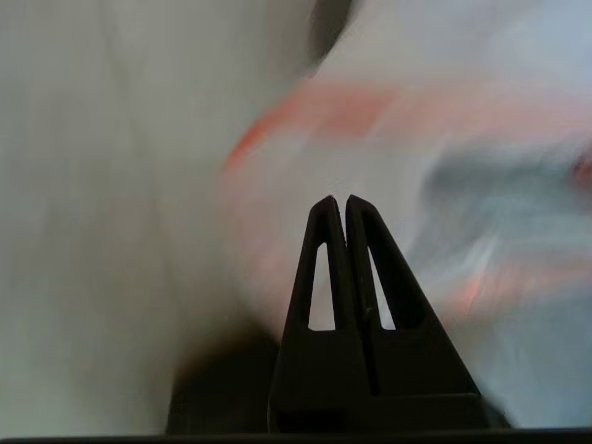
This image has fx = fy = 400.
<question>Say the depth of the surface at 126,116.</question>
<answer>About 452 millimetres.</answer>
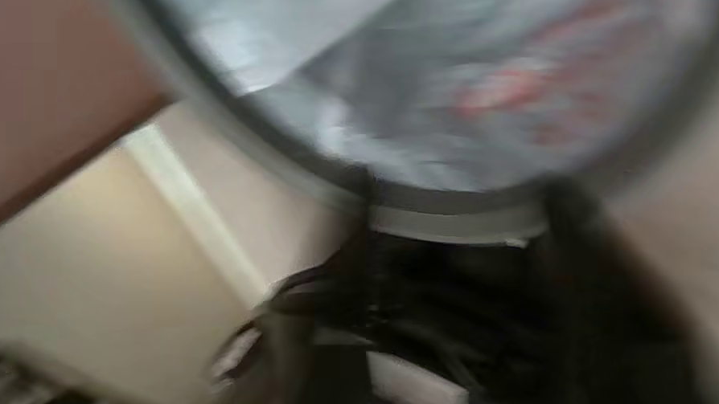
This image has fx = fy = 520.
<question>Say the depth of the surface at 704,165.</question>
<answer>About 420 millimetres.</answer>
